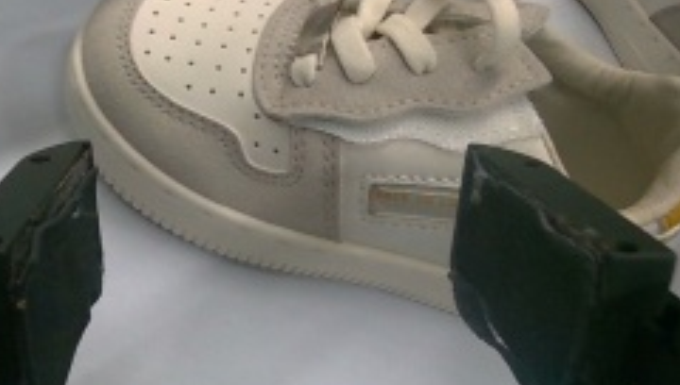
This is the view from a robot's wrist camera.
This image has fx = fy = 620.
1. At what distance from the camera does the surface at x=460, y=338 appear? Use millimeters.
about 181 mm
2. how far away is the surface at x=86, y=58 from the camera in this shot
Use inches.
about 5.8 in
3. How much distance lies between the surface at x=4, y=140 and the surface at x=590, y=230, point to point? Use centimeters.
about 13.9 cm
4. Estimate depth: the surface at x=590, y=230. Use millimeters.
about 78 mm
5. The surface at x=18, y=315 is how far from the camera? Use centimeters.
about 6.9 cm
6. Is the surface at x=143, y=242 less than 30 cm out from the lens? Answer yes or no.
yes
